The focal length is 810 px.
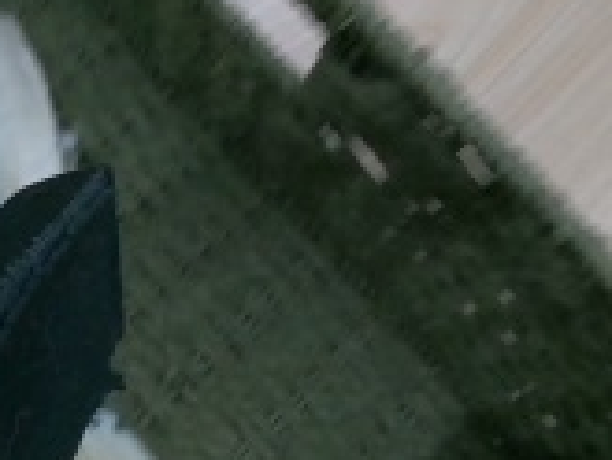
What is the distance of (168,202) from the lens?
0.25 meters

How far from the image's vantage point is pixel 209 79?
234mm

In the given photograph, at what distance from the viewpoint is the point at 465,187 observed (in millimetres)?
168

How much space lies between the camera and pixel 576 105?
0.31 meters

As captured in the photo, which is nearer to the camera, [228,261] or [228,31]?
[228,31]

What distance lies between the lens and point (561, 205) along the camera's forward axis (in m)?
0.15

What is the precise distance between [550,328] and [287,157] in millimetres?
89

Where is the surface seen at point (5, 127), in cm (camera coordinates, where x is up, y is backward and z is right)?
(3.0, -23.6, -8.7)

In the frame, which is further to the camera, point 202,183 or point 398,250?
point 202,183

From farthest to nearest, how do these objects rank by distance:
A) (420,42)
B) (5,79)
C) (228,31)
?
1. (420,42)
2. (5,79)
3. (228,31)

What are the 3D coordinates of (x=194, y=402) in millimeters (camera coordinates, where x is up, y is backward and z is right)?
(-49, -239, -32)

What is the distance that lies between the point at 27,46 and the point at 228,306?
103mm

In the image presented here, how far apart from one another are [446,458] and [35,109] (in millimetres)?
164

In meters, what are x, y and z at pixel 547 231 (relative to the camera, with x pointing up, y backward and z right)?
(0.000, -0.157, 0.047)

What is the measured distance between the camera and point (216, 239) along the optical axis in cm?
25.2

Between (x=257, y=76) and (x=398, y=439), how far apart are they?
4.70 inches

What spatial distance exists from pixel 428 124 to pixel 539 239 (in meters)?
0.03

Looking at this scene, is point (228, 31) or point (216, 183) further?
point (216, 183)

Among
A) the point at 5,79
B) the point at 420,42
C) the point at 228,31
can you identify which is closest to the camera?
the point at 228,31

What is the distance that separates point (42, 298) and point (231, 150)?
184 mm

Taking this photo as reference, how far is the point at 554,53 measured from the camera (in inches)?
12.20

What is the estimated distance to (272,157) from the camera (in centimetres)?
24.1

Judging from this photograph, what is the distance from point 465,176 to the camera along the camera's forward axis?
0.541 ft
